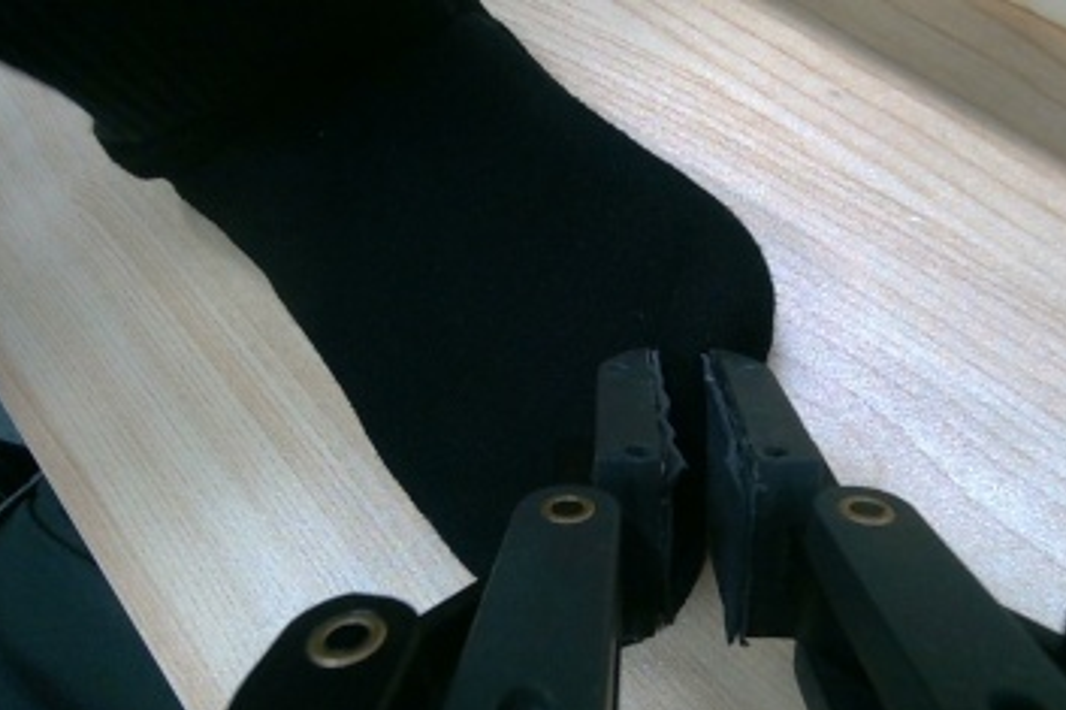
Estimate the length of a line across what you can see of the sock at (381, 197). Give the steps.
Real size ≈ 8.0 cm
Opposite edges: (279, 293), (531, 58)
Apparent size = √((531 − 279)² + (293 − 58)²) = 345 px
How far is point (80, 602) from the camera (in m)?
0.228
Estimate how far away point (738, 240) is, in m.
0.115
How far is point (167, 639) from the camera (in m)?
0.146
